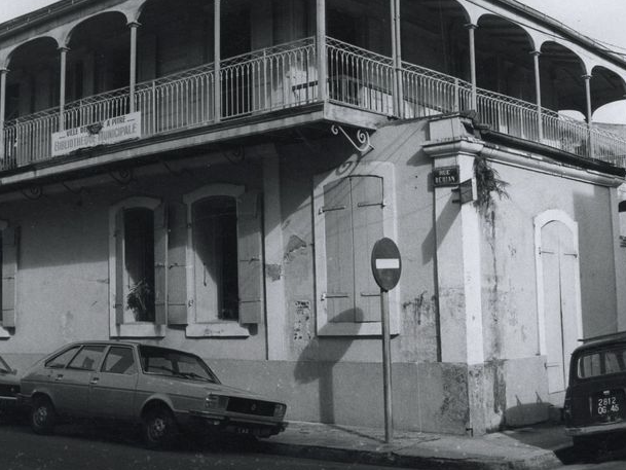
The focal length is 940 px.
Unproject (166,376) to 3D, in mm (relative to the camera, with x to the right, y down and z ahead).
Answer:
(-1987, 1918, 12876)

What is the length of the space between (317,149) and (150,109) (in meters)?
4.68

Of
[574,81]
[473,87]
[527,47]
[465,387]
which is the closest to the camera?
[465,387]

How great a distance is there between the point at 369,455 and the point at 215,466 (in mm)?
2028

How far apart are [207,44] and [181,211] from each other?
332 cm

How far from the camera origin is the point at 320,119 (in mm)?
13792

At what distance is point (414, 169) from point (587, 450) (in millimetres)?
4753

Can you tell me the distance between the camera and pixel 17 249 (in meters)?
21.2

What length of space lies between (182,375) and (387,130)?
4862 mm

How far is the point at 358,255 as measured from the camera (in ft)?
48.0

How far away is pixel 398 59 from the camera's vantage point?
49.1 feet

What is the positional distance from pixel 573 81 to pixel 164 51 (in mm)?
9989

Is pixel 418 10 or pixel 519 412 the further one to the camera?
pixel 418 10

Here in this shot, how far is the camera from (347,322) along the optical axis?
1465 centimetres

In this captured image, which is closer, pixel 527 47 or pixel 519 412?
pixel 519 412

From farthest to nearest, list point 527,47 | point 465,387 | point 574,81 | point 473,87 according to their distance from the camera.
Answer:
point 574,81
point 527,47
point 473,87
point 465,387

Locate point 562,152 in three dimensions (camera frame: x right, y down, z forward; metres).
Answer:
(4.42, -1.45, 16.44)

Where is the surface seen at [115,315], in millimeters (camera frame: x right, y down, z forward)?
(-3884, 1575, 18741)

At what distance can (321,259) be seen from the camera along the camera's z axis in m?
15.0

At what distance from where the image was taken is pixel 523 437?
13.0 meters

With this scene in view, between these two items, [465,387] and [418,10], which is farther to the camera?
[418,10]

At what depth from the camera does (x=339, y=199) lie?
14.9 meters

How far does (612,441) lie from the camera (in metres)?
11.7
